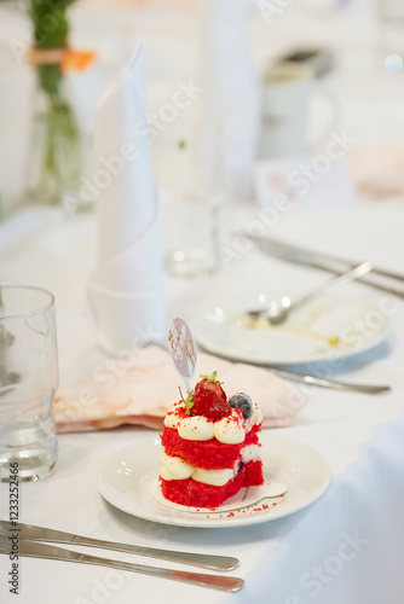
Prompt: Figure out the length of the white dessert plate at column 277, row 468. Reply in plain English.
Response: 15.8cm or so.

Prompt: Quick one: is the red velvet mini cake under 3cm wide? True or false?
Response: false

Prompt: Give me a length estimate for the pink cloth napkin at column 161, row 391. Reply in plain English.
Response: It's 18.4cm long.

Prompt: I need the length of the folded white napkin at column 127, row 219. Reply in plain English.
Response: It's about 24.8cm long.

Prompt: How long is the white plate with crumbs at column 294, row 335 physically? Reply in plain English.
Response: It's 16.6cm long.

